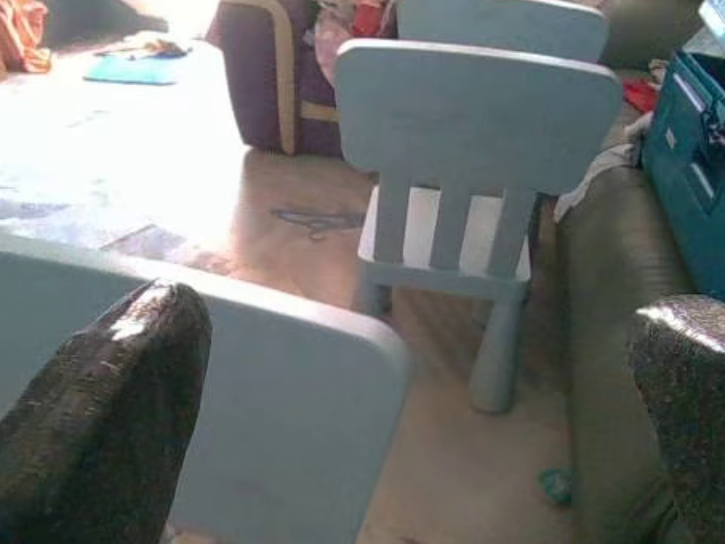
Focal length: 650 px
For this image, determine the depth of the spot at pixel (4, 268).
Around 415 mm
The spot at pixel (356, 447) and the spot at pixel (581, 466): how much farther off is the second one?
Around 366 mm
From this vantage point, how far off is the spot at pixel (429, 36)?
Around 1192 mm
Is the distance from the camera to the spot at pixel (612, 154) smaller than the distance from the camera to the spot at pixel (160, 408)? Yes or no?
No
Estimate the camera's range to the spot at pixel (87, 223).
Around 1662 mm
